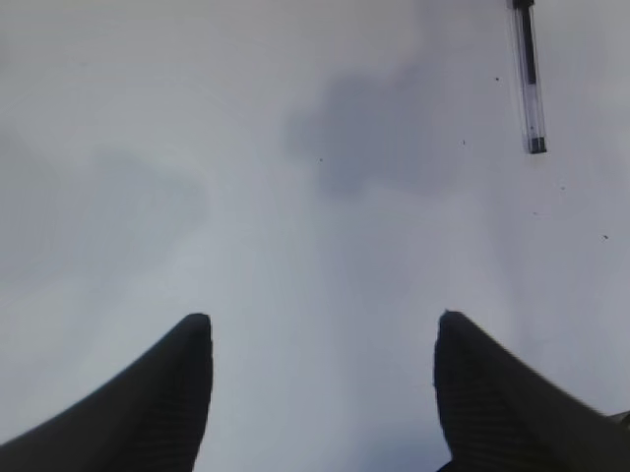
(1) Guess how far point column 19, row 222 is from the lens.
Solution: It's about 25.4 centimeters away.
(2) Where along the depth axis is point column 217, row 232, counting from the camera?
Solution: 26.5 centimeters.
(3) How far away does point column 159, row 117 sit from the point where this was shot?
Solution: It's about 26.1 centimeters away.
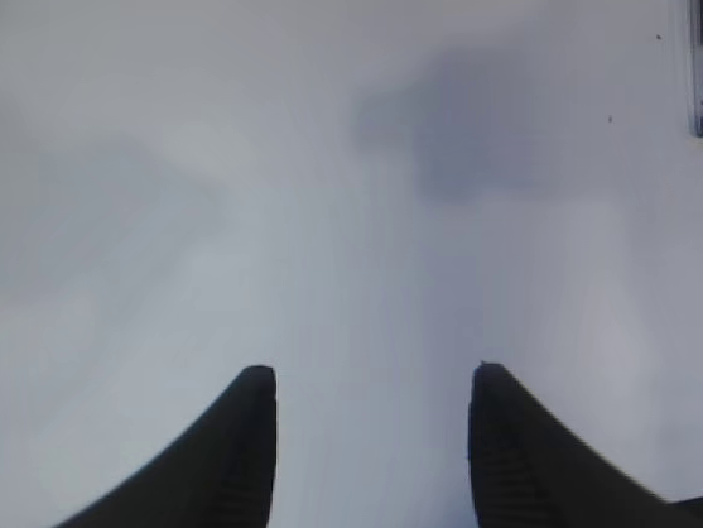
(4) Guess how far point column 160, row 447 is from the lens.
Solution: It's about 27.1 centimeters away.
(5) Where along the depth axis is point column 669, row 158, counting from the camera?
Solution: 26.8 centimeters.
(6) How far away does point column 143, row 120 sit from the point where this was shot?
Solution: It's about 26.0 centimeters away.
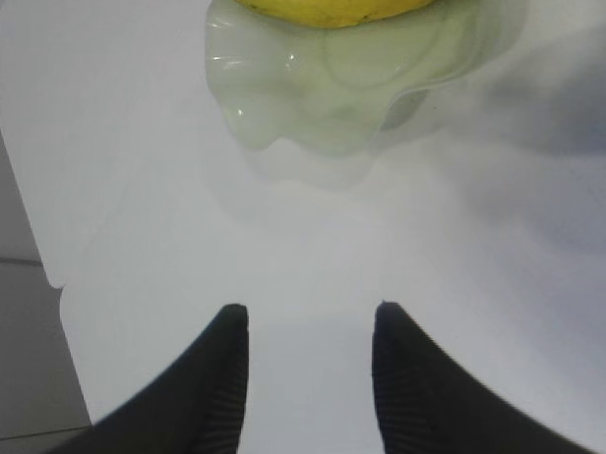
(7) Guess how far point column 519, row 217 is from the lens.
Solution: It's about 23.9 centimeters away.
(8) Where along the depth axis is point column 84, row 443, counting from the camera?
Solution: 6.6 centimeters.
(9) How far away does point column 459, row 275 sit from the point where this was shot?
Solution: It's about 25.2 centimeters away.
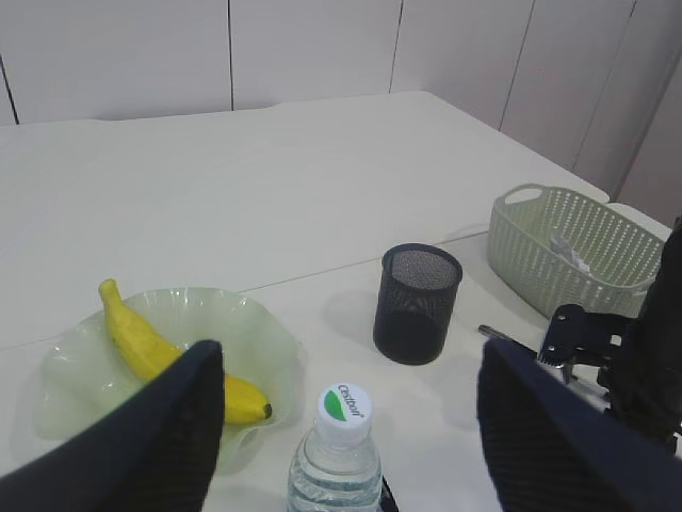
(10) Guess how far point column 538, row 181 is from the lens.
Solution: It's about 95.4 centimeters away.
(11) Where along the depth axis is point column 190, row 176, counting from the camera?
Solution: 86.3 centimeters.
(12) How far away does point column 444, row 224 sit from the point where this was shot?
Solution: It's about 80.7 centimeters away.
